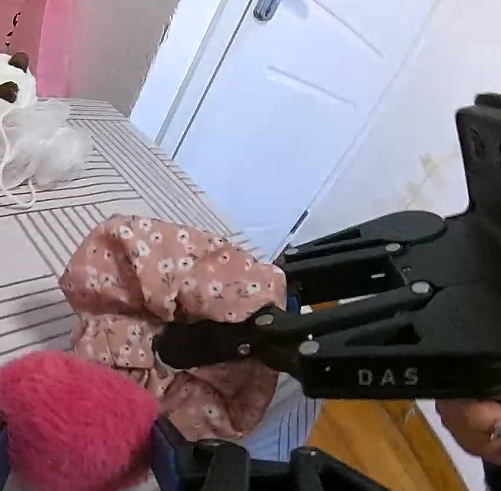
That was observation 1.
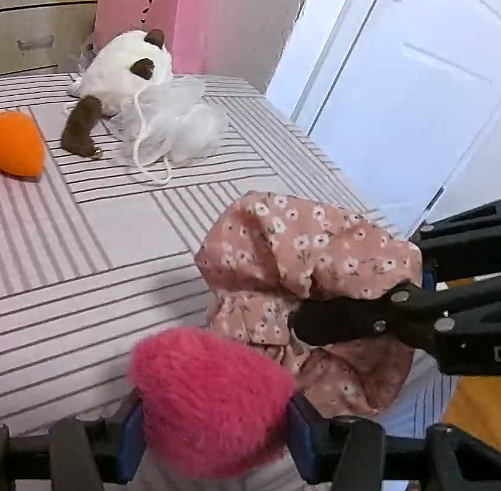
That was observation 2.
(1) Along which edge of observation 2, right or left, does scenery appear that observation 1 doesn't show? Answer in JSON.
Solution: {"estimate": "left"}
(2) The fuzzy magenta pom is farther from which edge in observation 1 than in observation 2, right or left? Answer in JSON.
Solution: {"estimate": "right"}
